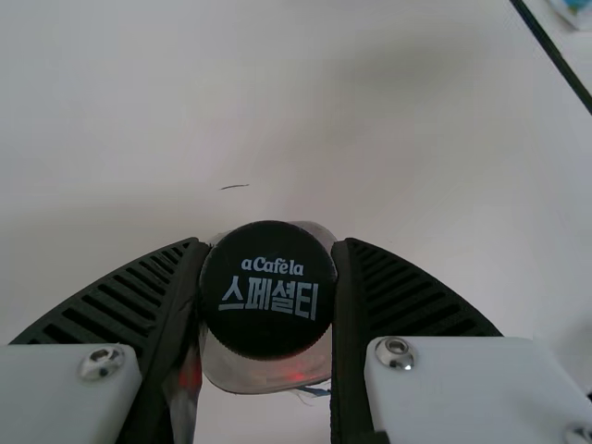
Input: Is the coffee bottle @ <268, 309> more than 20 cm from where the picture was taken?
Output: no
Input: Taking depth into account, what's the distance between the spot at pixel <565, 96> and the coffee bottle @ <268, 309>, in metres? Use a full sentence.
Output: A string stretched from the spot at pixel <565, 96> to the coffee bottle @ <268, 309> would measure 0.461 m.
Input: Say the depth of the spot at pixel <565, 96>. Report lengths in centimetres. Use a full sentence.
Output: Seen from the camera, the spot at pixel <565, 96> lies at a depth of 40.1 cm.
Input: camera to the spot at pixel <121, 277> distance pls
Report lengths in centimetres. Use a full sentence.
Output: From where the picture was taken, the spot at pixel <121, 277> is about 9.8 cm away.
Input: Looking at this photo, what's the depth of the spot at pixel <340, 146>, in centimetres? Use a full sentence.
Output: The depth of the spot at pixel <340, 146> is 34.7 cm.
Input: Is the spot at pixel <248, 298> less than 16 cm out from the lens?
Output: yes
